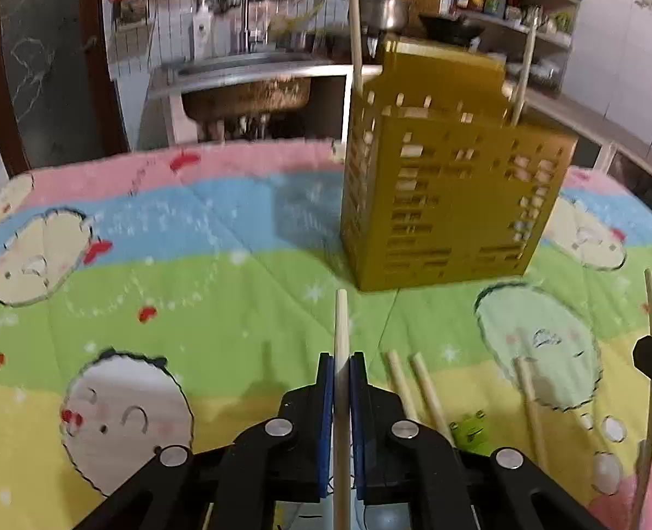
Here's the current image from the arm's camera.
[request] Tell me the distance between the camera and the yellow holder at (449, 206). In mm, please. Just the number.
[reply] 201
[request] Between the spot at pixel (413, 343) and the quilt at (176, 288), what's the distance in mm? Just the number.
[reply] 170
[request] Calculate the distance from the yellow holder at (449, 206) to the spot at pixel (530, 254). In mm, please. Just the number.
[reply] 104
[request] Depth estimate for the quilt at (176, 288), please. In mm, please. Just the number.
[reply] 229
[request] Between the spot at pixel (530, 254) and the spot at pixel (413, 343), which is nearer the lens?
[reply] spot at pixel (413, 343)
[request] how far the spot at pixel (132, 251) from the spot at pixel (171, 300)
In mm, please. Just the number.
[reply] 75
[request] Is the spot at pixel (189, 251) nearer than 190 mm to the camera or not? Yes or no?
[reply] No.
[request] What is the depth value of the spot at pixel (171, 300) in mm? Just the number.
[reply] 221
